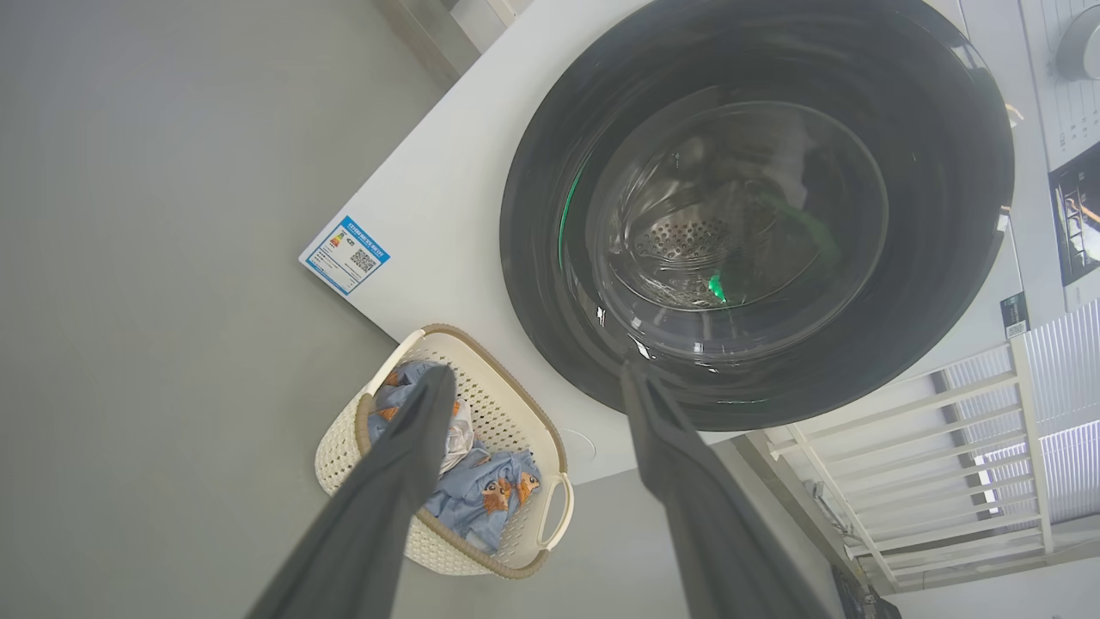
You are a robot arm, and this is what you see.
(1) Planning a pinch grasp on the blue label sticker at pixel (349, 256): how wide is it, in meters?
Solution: approximately 0.063 meters
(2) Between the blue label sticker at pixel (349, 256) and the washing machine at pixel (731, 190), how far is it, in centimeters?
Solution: approximately 43.4 centimeters
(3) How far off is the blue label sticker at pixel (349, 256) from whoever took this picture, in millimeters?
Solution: approximately 498 millimeters
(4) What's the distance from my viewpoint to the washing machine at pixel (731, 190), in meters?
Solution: approximately 0.435 meters
